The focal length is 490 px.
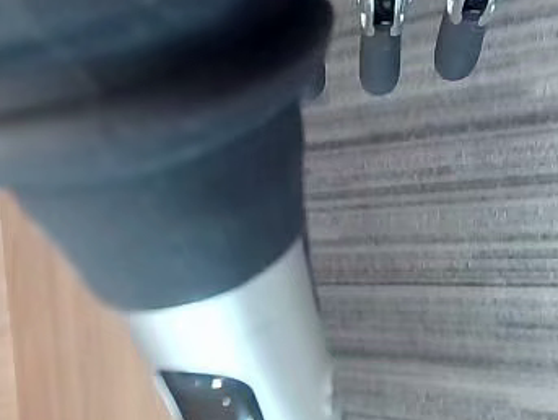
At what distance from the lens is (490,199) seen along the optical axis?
0.56m

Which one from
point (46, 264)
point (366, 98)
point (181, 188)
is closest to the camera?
point (181, 188)

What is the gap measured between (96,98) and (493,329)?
61.3 cm

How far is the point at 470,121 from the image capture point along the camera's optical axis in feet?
1.85

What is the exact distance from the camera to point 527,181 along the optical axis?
0.54m

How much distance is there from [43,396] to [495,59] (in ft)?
2.83

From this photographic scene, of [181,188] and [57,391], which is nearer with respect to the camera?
[181,188]

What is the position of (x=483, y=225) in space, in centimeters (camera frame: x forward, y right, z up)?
(56.6, 24.3, -1.8)

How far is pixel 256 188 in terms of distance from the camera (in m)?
0.05

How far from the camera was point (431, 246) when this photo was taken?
23.66 inches

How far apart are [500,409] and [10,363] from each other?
30.64 inches

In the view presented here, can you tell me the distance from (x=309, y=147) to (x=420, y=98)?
0.17m

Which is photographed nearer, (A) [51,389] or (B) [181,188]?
(B) [181,188]

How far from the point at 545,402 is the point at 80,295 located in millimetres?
675

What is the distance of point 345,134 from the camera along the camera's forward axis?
2.131 ft

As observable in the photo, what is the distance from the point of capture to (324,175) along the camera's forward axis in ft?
2.20

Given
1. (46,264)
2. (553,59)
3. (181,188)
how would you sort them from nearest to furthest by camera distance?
1. (181,188)
2. (553,59)
3. (46,264)

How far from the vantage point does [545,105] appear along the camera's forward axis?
20.49 inches

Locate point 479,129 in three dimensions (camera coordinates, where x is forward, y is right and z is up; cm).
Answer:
(56.0, 23.6, 9.5)

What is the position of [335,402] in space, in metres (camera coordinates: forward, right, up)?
(0.069, 0.008, -0.027)

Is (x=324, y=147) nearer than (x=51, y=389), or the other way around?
(x=324, y=147)

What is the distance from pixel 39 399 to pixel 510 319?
76.1 centimetres

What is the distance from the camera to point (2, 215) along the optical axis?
2.894ft
